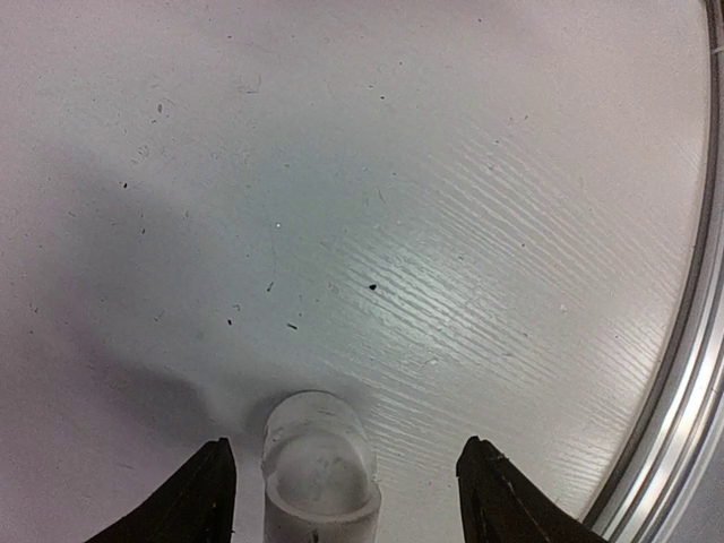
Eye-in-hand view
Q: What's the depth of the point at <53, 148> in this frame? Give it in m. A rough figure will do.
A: 0.12 metres
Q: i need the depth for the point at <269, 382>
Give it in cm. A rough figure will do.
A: 14 centimetres
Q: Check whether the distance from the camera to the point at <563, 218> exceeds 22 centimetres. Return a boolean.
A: false
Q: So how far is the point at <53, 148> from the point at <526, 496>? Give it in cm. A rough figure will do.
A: 20 centimetres
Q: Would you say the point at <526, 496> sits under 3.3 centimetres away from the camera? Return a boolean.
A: false
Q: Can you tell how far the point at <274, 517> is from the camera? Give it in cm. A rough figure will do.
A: 9 centimetres
